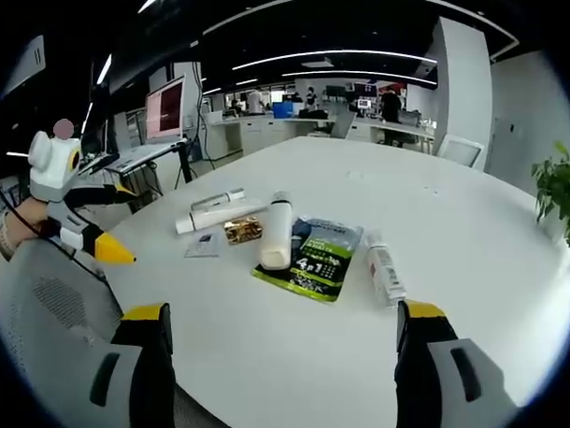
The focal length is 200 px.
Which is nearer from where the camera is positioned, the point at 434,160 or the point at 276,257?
the point at 276,257

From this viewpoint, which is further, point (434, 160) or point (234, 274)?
point (434, 160)

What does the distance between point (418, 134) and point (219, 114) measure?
3.325 meters

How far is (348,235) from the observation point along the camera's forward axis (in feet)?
1.001

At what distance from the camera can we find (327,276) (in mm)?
240

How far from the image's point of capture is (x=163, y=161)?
1.713 m

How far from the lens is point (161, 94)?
1.858 feet

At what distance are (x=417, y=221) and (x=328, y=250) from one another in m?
0.209

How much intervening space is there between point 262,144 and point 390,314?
2.908m

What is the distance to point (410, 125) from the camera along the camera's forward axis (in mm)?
2795

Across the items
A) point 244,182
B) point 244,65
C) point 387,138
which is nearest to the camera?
point 244,182

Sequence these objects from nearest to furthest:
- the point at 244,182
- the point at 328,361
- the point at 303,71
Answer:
the point at 328,361, the point at 244,182, the point at 303,71

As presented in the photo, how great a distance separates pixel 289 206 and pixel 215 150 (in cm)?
363.5

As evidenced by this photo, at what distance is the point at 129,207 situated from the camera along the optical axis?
1.365 metres

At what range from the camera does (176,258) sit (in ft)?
0.935

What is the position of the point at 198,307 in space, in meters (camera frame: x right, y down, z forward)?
(-0.106, 0.115, 0.206)

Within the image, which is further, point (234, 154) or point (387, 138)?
point (234, 154)

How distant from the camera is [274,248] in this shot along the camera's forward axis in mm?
244

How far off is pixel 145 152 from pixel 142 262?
1.491ft

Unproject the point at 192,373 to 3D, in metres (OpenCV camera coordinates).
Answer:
(-0.092, 0.158, 0.132)

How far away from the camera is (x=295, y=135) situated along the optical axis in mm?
2730

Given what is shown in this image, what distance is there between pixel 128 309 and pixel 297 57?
597.9 cm

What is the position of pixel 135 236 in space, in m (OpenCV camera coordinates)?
(-0.325, 0.049, 0.340)
